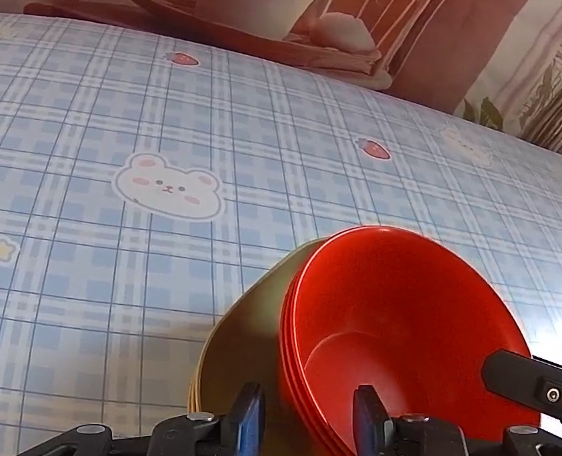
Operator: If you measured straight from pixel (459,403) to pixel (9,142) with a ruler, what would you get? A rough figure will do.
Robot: About 0.29 meters apart.
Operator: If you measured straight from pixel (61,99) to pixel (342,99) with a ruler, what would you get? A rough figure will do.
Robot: About 0.25 meters apart.
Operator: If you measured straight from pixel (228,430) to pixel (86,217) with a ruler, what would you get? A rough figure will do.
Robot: About 0.19 meters apart.
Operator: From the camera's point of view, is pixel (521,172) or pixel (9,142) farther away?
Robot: The more distant is pixel (521,172).
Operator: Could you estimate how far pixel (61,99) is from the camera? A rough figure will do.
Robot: It's roughly 0.32 meters from the lens.
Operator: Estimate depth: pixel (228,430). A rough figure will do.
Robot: I'd estimate 0.10 meters.
